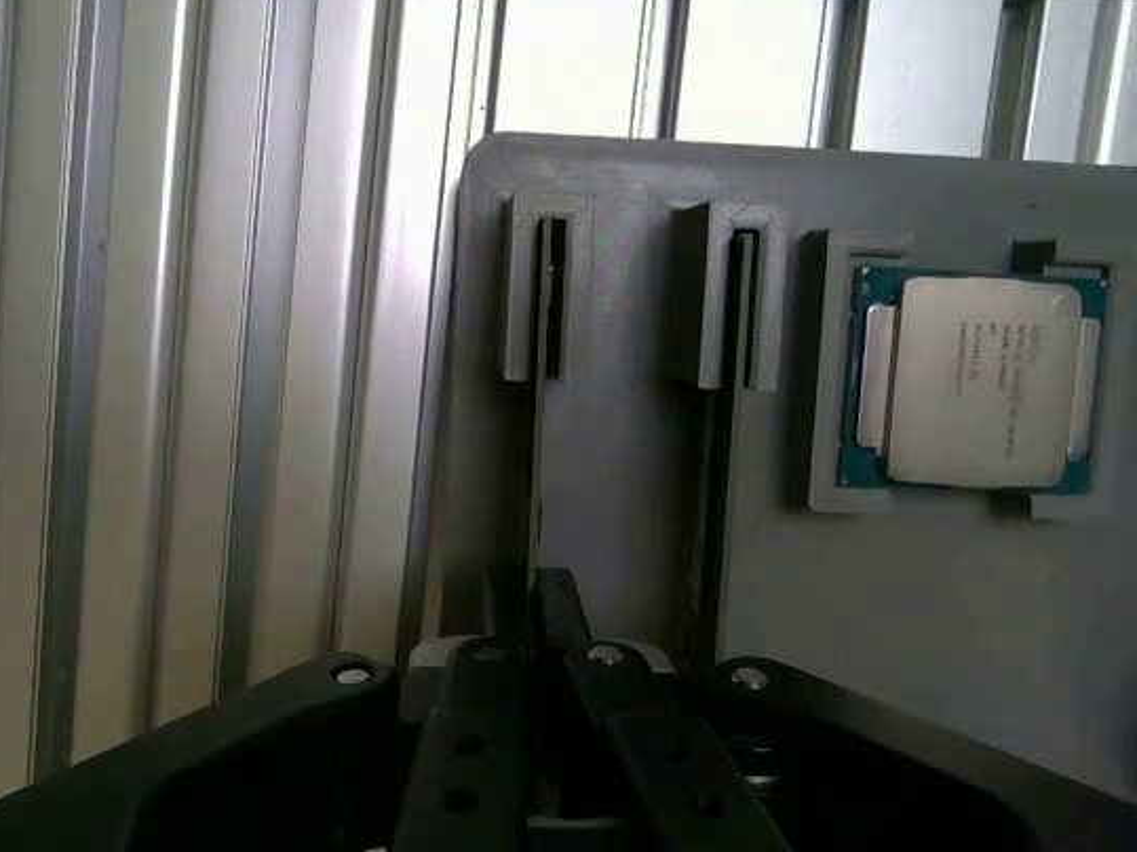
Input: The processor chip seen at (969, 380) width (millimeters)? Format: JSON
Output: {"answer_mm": 38}
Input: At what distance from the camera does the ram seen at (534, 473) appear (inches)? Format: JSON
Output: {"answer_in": 6.4}
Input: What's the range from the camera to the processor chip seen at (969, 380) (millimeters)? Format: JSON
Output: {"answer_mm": 164}
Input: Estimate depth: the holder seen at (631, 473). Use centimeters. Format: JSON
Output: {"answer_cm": 17.6}
